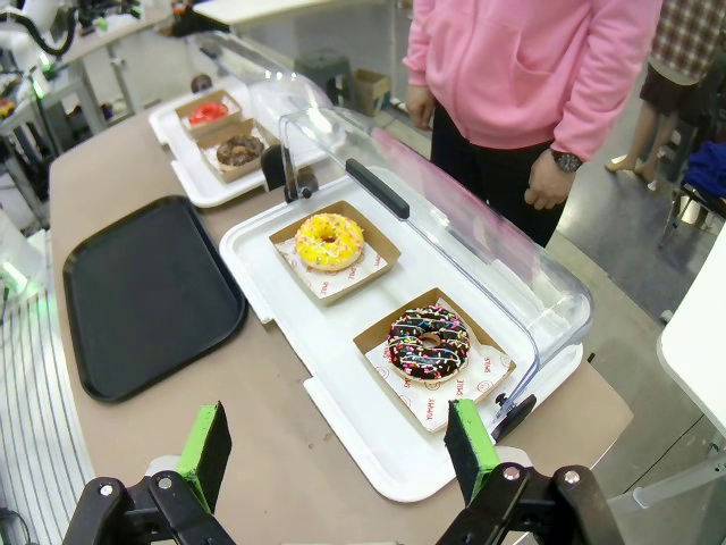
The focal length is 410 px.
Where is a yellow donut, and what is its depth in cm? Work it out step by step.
Position in the image: (329, 241)
Edges: (296, 242), (363, 242)
Span in pixels = 363 − 296 = 67 px
Real span ≈ 8.9 cm
Distance from the camera = focal length × real span / span in pixels = 410 × 8.9 / 67 = 54.5 cm
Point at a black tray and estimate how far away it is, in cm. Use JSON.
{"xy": [154, 298], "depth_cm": 54.6}
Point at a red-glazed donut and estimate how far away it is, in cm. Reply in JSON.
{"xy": [208, 112], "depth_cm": 81.5}
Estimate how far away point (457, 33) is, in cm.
62.3
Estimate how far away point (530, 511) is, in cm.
8.6
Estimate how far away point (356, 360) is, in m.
0.466
